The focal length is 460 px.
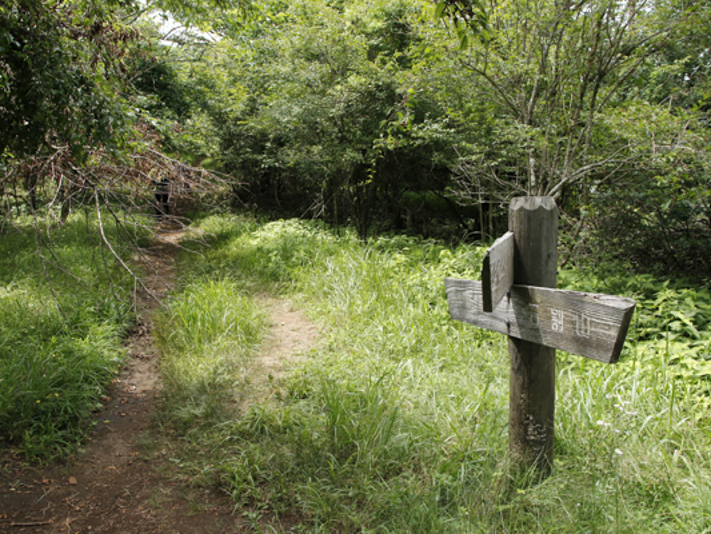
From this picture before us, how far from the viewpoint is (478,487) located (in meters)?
2.47

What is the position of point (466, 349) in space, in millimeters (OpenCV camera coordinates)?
(1021, 755, 4215)

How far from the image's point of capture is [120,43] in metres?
4.70

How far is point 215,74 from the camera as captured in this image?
40.1 ft

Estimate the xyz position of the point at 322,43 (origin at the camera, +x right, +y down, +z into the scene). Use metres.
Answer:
(-0.62, -4.18, 8.64)

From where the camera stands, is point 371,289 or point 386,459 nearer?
point 386,459

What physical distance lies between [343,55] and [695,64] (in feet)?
31.1

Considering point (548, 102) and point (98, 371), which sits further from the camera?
point (548, 102)

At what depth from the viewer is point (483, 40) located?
287 centimetres

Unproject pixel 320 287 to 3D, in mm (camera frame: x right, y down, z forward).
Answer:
(-490, 295, 6583)

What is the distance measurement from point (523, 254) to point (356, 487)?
176 centimetres

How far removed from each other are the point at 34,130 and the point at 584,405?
3.83 m

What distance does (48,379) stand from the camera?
393 centimetres

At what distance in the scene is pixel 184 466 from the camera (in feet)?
10.8

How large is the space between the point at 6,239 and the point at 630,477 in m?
9.87

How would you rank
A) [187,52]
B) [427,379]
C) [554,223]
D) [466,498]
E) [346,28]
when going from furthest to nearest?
[187,52], [346,28], [427,379], [466,498], [554,223]

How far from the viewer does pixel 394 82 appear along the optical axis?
26.7 ft

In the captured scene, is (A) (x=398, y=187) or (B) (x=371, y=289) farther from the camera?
(A) (x=398, y=187)

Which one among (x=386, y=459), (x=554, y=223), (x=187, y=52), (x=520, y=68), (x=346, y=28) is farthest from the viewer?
(x=187, y=52)

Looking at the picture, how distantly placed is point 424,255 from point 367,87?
3347 millimetres

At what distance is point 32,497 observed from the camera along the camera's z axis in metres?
3.04

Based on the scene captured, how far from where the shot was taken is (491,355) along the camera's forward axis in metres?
4.05

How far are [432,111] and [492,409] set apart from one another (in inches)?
252
